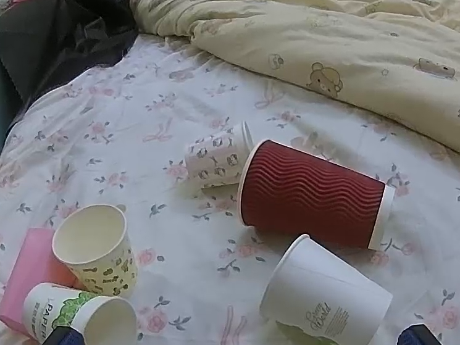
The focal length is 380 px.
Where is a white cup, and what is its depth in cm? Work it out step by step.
Position in the image: (326, 297)
Edges: (305, 333), (348, 263)
Apparent size = √((348 - 305)² + (333 - 263)²) = 82 px
Actual size ≈ 5.8 cm
Depth = focal length · actual size / apparent size = 380 · 5.8 / 82 = 26.9 cm
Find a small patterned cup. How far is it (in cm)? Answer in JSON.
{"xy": [215, 160], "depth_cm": 39.5}
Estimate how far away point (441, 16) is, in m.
0.59
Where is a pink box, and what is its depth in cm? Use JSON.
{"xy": [33, 271], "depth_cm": 30.8}
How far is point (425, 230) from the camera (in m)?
0.32
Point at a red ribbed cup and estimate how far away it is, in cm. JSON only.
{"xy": [315, 196], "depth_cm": 31.6}
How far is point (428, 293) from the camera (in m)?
0.28
